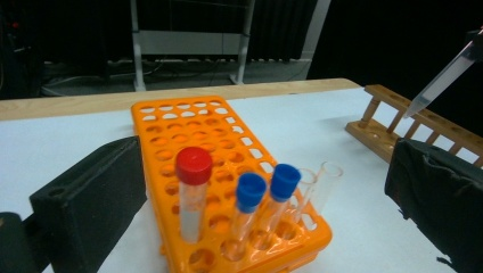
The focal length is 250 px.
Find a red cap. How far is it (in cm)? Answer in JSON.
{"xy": [194, 158], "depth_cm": 13.5}
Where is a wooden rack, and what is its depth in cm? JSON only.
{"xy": [377, 137], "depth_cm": 40.2}
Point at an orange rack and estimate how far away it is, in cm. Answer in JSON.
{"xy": [178, 123], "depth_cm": 28.8}
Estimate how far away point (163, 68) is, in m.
1.989
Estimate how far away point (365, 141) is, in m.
0.403
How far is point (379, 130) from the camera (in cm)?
41.9
